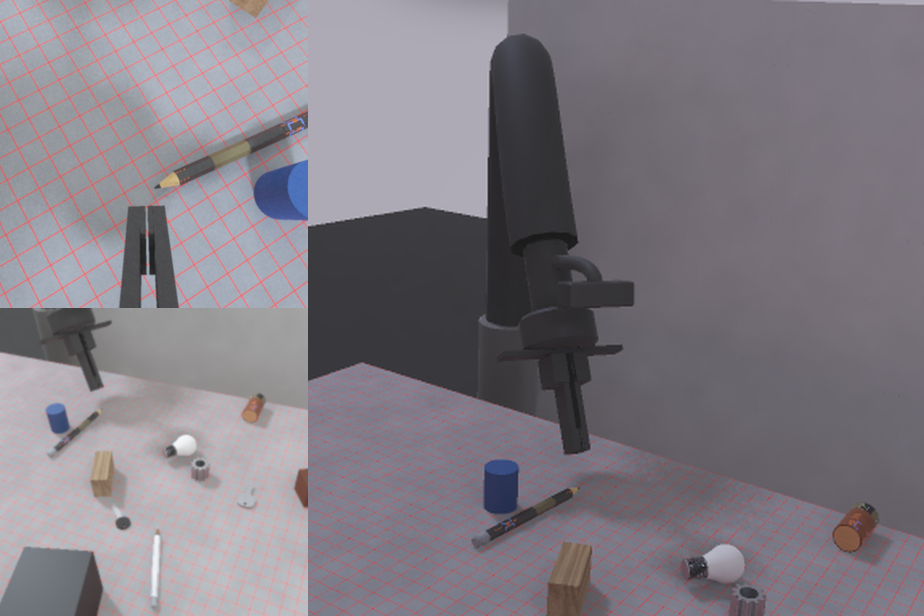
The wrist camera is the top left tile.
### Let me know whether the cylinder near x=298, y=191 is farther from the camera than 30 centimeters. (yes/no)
no

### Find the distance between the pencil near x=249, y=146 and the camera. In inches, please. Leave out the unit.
7.0

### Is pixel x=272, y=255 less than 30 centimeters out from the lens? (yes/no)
yes

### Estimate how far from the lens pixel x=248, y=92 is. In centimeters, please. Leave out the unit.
19.6

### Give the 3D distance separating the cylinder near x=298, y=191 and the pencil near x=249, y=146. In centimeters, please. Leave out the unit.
4.4

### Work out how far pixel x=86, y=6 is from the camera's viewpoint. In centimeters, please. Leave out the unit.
20.0

